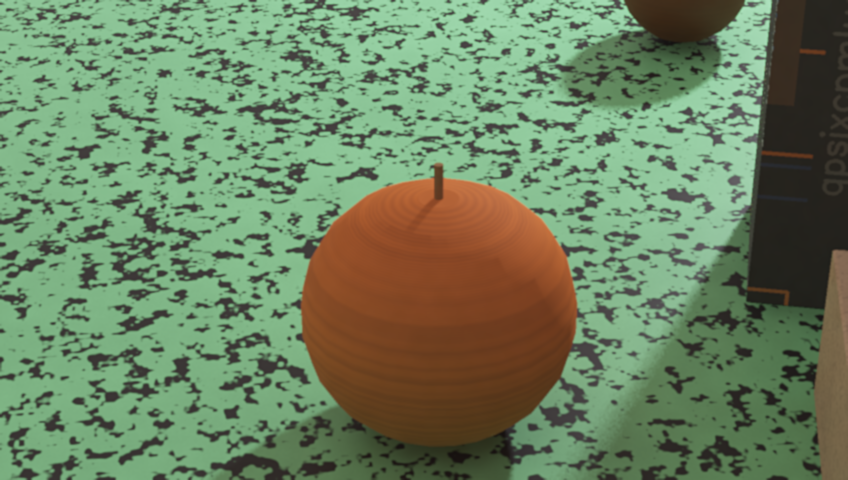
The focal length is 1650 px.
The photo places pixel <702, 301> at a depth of 21 inches.
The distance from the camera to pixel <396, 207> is 18 inches.
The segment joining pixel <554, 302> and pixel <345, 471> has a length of 3 inches.
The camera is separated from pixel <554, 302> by 17 inches.
